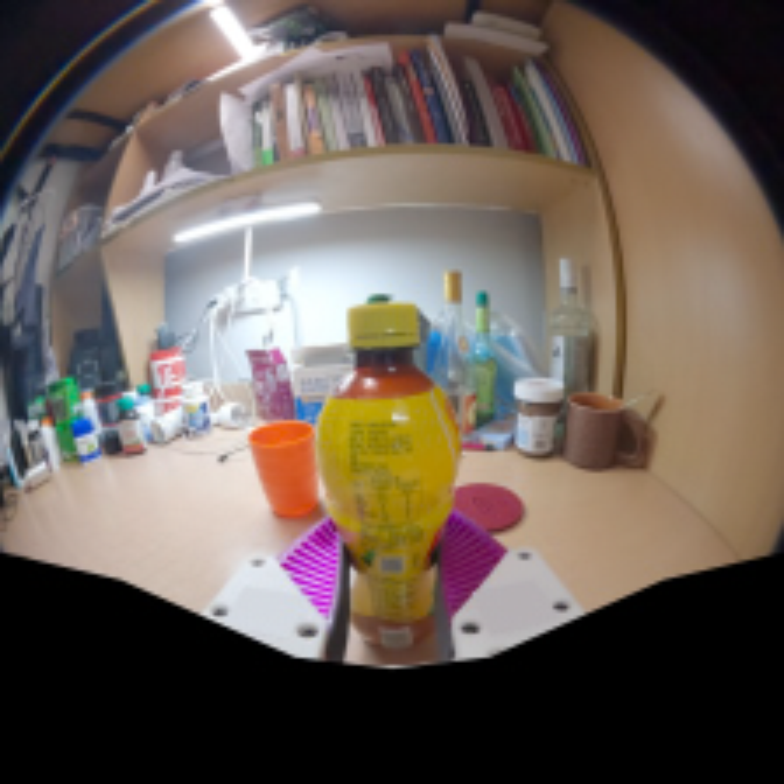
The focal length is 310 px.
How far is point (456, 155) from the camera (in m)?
0.344
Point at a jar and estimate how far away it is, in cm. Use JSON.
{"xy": [540, 400], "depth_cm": 40.2}
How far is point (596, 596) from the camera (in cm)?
15.7
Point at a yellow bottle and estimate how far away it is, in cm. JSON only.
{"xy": [386, 442], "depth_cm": 8.7}
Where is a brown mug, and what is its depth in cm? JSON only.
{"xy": [600, 435], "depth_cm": 34.8}
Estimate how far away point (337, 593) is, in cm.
7.9
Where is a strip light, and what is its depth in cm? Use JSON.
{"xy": [306, 208], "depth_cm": 44.8}
